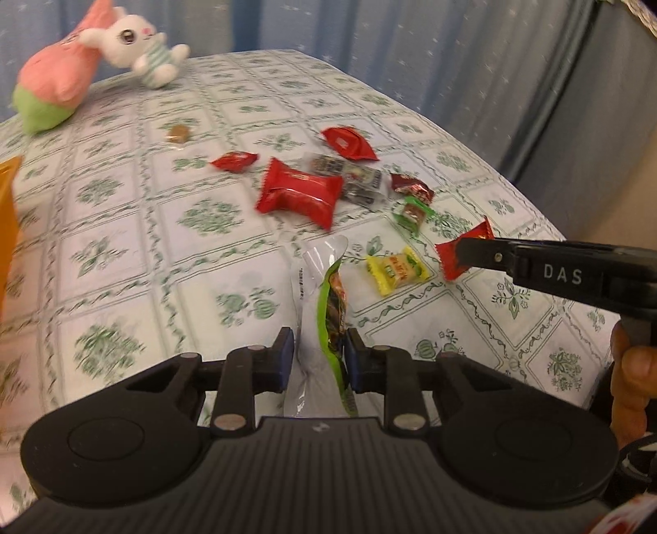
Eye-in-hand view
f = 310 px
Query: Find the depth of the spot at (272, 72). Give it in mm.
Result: Estimated at 494mm.
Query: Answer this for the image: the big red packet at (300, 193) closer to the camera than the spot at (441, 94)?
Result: yes
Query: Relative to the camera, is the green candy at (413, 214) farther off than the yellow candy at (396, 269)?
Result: yes
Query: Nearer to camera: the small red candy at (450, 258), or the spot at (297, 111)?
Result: The small red candy at (450, 258).
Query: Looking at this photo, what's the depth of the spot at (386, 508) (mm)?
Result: Approximately 37mm.
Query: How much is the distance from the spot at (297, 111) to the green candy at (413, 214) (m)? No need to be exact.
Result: The distance is about 0.23m.
